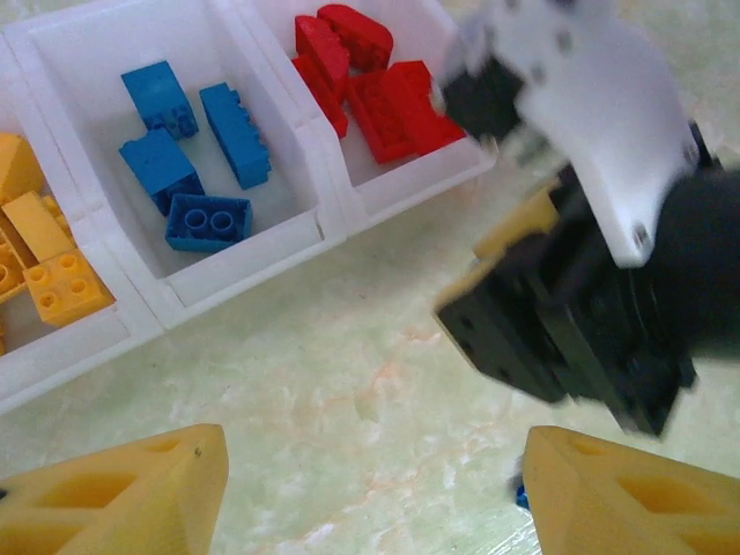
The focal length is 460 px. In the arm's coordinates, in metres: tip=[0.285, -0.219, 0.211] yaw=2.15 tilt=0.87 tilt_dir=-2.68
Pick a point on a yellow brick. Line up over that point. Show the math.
Yellow brick: at (29, 214)
Spot straight below the gripper: (334, 435)
Offset right in the image ≈ -0.183 m
Offset up in the image ≈ 0.116 m
Image right, in the arm's axes = (cos(yaw), sin(yaw)) = (cos(2.15), sin(2.15)) = (-0.547, 0.837)
Image up, in the arm's axes = (-sin(yaw), cos(yaw)) = (-0.837, -0.547)
Move = offset right × image right + offset up × image up = -0.183 × (-0.547, 0.837) + 0.116 × (-0.837, -0.547) = (0.003, -0.217) m
New position = tip + move = (0.285, -0.219) + (0.003, -0.217) = (0.288, -0.436) m
Distance to move = √(0.003² + (-0.217)²) = 0.217 m
Lined up to begin with (within 0.02 m)? 0.217 ≥ 0.02, so no
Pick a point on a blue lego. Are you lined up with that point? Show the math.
Blue lego: at (157, 95)
Spot straight below the gripper: (334, 435)
Offset right in the image ≈ -0.126 m
Offset up in the image ≈ 0.206 m
Image right, in the arm's axes = (cos(yaw), sin(yaw)) = (cos(2.15), sin(2.15)) = (-0.547, 0.837)
Image up, in the arm's axes = (-sin(yaw), cos(yaw)) = (-0.837, -0.547)
Move = offset right × image right + offset up × image up = -0.126 × (-0.547, 0.837) + 0.206 × (-0.837, -0.547) = (-0.103, -0.218) m
New position = tip + move = (0.285, -0.219) + (-0.103, -0.218) = (0.182, -0.437) m
Distance to move = √((-0.103)² + (-0.218)²) = 0.241 m
Lined up (within 0.02 m)? 0.241 ≥ 0.02, so no
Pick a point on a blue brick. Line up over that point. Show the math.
Blue brick: at (155, 158)
Spot straight below the gripper: (334, 435)
Offset right in the image ≈ -0.120 m
Offset up in the image ≈ 0.160 m
Image right, in the arm's axes = (cos(yaw), sin(yaw)) = (cos(2.15), sin(2.15)) = (-0.547, 0.837)
Image up, in the arm's axes = (-sin(yaw), cos(yaw)) = (-0.837, -0.547)
Move = offset right × image right + offset up × image up = -0.120 × (-0.547, 0.837) + 0.160 × (-0.837, -0.547) = (-0.068, -0.188) m
New position = tip + move = (0.285, -0.219) + (-0.068, -0.188) = (0.217, -0.407) m
Distance to move = √((-0.068)² + (-0.188)²) = 0.200 m
Lined up to begin with (within 0.02 m)? 0.200 ≥ 0.02, so no
